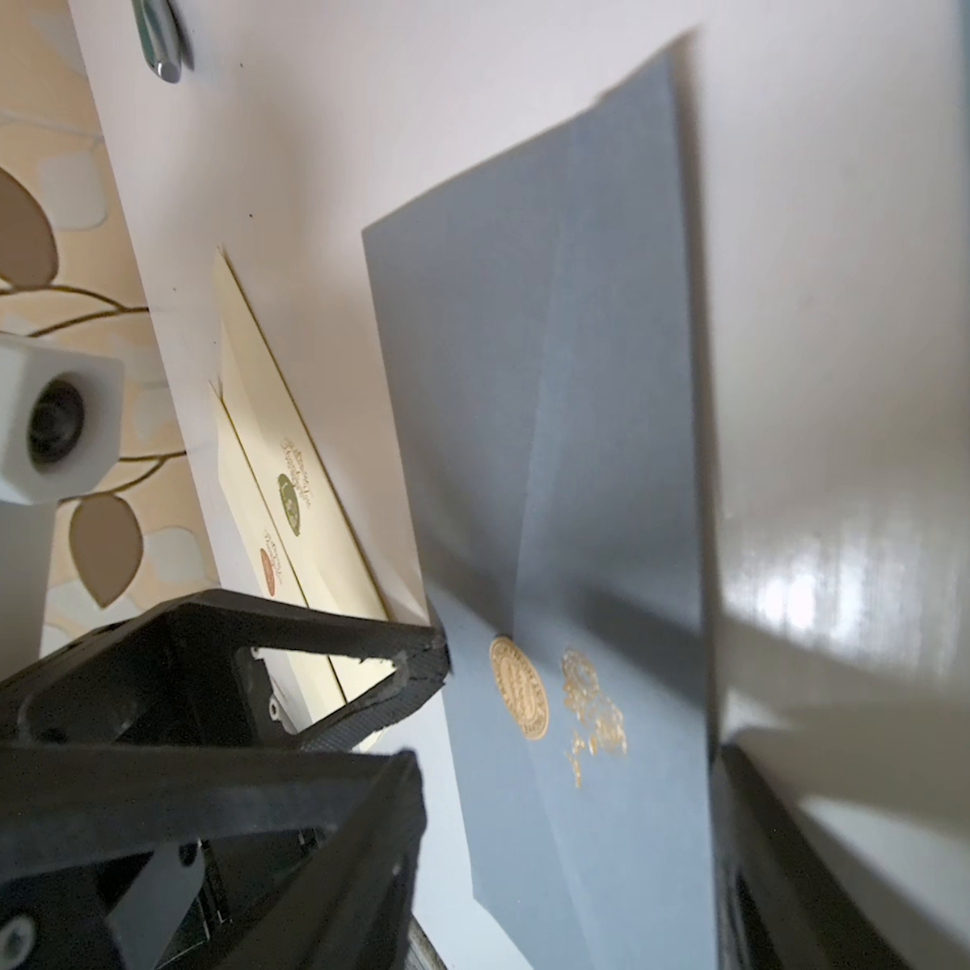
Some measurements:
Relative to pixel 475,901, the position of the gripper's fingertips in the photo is higher.
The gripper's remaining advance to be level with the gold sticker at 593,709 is 2.2 cm.
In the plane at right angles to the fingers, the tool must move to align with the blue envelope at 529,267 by 0.7 cm left and 7.5 cm up.
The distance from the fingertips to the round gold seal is 4.6 cm.
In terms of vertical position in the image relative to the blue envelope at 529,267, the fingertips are further down.
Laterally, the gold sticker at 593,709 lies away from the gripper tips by 0.6 cm right.
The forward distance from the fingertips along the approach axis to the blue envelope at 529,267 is 4.0 cm.
